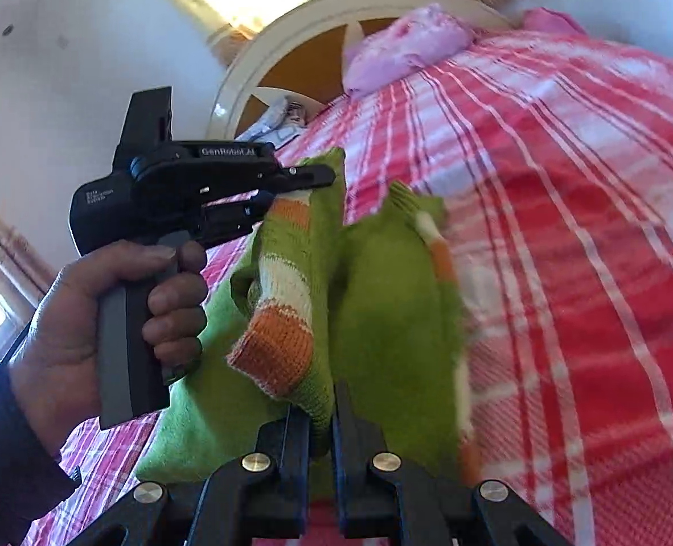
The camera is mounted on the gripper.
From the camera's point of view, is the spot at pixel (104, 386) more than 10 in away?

no

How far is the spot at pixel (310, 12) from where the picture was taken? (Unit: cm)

About 130.0 cm from the camera.

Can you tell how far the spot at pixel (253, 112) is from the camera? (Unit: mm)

Roughly 1680 mm from the viewpoint.

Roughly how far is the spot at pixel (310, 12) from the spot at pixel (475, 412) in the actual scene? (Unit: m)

Roughly 1.747 m.

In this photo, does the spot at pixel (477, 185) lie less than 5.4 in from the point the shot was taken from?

no

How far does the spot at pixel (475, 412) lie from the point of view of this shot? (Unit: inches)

Looks like 5.2 in.

